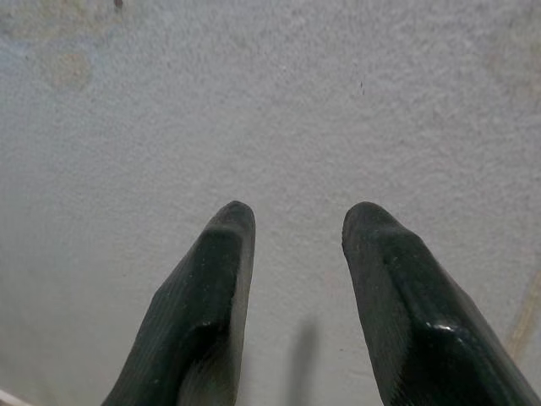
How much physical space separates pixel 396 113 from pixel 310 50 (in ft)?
0.130

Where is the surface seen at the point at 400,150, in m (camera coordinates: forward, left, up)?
(0.132, -0.049, 0.019)

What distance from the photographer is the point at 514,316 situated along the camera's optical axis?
0.481 feet

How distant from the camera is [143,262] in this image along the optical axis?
0.803 feet

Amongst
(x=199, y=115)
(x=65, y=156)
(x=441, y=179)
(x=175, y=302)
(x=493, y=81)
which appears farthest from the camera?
(x=65, y=156)

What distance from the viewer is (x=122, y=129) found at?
0.613 feet

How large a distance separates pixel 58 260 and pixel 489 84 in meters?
0.335

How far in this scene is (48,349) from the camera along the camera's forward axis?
0.441 metres

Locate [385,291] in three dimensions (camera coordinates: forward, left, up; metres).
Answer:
(0.069, -0.023, -0.019)

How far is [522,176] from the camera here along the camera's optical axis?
119 millimetres

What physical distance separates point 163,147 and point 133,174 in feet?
0.114

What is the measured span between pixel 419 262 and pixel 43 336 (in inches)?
19.65

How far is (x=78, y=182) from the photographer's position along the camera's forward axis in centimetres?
22.9

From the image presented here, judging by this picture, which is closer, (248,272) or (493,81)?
(248,272)

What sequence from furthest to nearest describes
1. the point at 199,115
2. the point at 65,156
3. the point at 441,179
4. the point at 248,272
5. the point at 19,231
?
the point at 19,231 → the point at 65,156 → the point at 199,115 → the point at 441,179 → the point at 248,272

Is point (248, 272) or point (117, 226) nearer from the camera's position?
point (248, 272)

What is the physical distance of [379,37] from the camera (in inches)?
4.56

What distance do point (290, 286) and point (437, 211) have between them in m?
0.091

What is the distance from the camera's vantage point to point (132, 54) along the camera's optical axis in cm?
16.0

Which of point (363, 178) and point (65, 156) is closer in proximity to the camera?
point (363, 178)

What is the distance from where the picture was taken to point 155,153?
18.5cm

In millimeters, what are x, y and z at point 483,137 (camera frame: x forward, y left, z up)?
(118, -73, 21)
